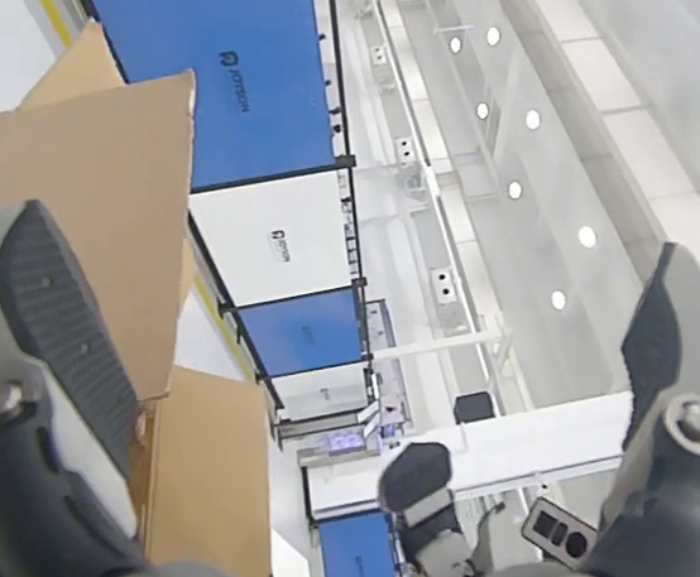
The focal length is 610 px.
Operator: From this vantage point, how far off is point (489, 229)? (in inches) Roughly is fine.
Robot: 281
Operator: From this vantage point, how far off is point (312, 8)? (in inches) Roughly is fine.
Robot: 104
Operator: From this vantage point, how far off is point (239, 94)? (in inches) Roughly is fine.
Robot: 118
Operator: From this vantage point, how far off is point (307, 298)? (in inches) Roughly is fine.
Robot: 184
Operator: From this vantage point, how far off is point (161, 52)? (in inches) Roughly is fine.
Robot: 107
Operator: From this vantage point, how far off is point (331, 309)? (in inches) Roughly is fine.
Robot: 191
